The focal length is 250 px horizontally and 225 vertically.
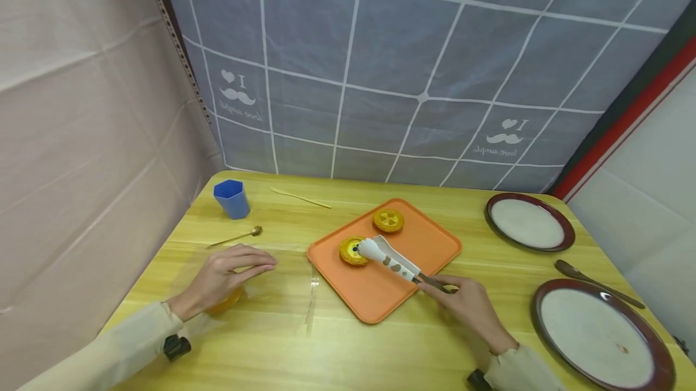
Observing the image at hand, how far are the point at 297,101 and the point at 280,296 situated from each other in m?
0.436

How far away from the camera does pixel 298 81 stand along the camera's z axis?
0.497 m

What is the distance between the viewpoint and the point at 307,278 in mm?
506

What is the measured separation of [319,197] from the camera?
67.5 cm

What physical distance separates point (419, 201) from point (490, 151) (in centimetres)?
21.7

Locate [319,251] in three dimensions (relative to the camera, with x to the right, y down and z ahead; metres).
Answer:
(-0.064, 0.136, 0.549)

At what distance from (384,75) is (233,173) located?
494 millimetres

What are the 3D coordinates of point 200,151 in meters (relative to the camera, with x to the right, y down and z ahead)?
(-0.455, -0.146, 0.778)

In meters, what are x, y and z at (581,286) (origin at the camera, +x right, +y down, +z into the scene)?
(0.477, 0.210, 0.521)

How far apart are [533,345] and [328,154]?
1.932 ft

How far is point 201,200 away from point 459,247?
0.632 meters

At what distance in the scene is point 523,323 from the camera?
480mm

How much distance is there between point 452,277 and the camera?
435 millimetres

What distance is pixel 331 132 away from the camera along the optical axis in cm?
58.3

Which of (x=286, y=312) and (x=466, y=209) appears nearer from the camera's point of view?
(x=286, y=312)

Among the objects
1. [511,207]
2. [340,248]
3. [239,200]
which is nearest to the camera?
[340,248]

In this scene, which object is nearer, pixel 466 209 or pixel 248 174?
pixel 466 209

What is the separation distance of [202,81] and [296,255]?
501mm

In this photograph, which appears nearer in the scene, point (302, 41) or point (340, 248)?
point (302, 41)

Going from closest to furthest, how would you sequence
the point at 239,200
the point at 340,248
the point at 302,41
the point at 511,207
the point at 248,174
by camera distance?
1. the point at 302,41
2. the point at 340,248
3. the point at 239,200
4. the point at 511,207
5. the point at 248,174

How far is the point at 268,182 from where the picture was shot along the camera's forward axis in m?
0.706

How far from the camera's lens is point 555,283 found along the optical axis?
1.694ft

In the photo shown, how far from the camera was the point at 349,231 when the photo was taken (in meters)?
0.582
